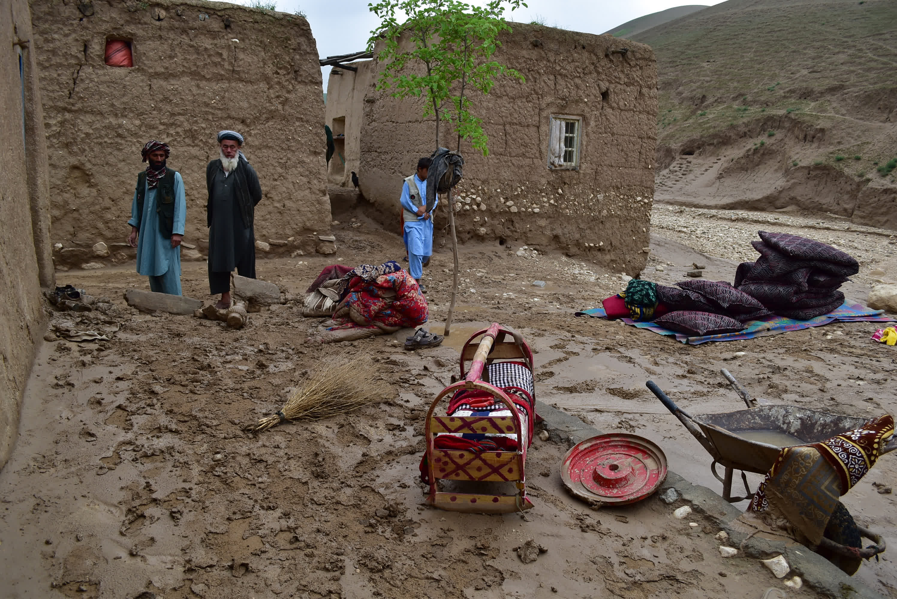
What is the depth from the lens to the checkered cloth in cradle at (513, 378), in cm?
343.2
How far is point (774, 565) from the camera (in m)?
2.37
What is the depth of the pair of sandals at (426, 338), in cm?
498.4
